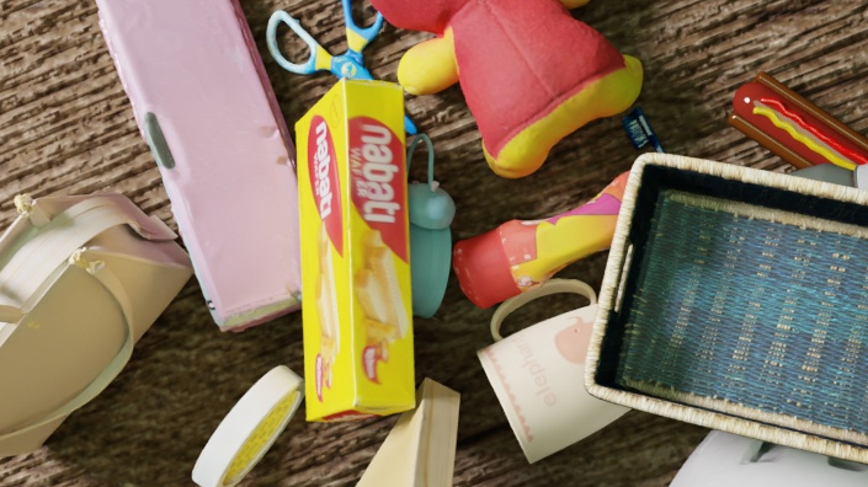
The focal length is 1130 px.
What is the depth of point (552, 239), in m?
0.71
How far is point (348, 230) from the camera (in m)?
0.68
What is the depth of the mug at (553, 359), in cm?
73.9
